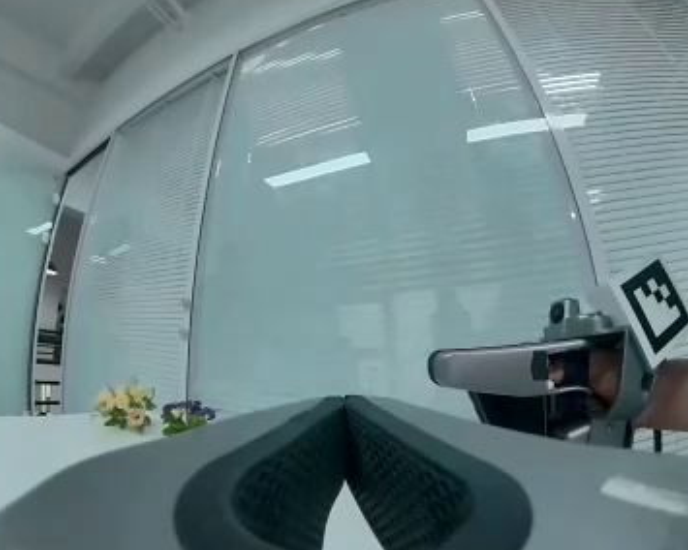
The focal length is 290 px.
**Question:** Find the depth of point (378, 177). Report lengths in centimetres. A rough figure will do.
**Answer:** about 73 cm

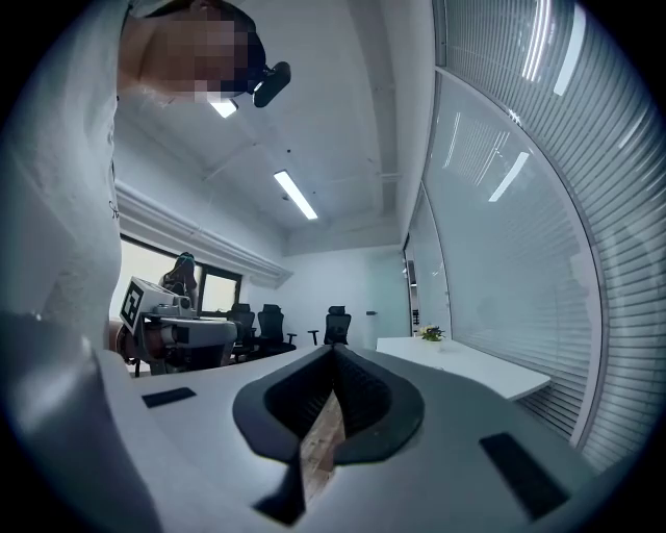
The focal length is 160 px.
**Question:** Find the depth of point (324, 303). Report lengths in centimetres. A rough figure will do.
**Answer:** about 354 cm

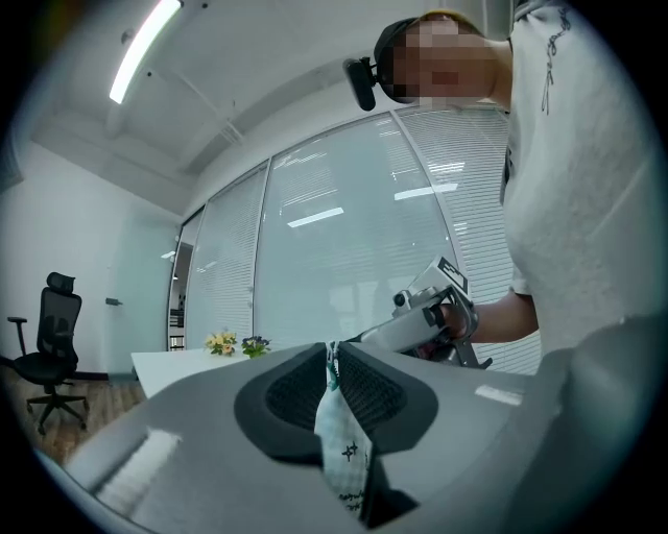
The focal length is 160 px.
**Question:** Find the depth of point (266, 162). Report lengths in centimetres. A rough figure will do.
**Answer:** about 126 cm

